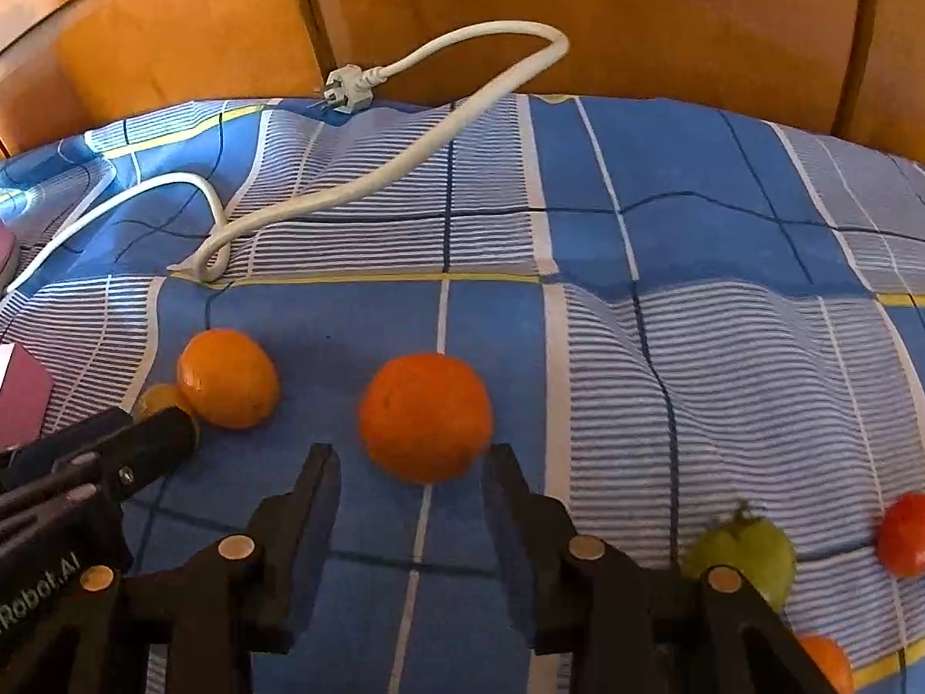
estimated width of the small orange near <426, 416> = 3.7 cm
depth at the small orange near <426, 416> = 12.6 cm
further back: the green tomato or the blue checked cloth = the blue checked cloth
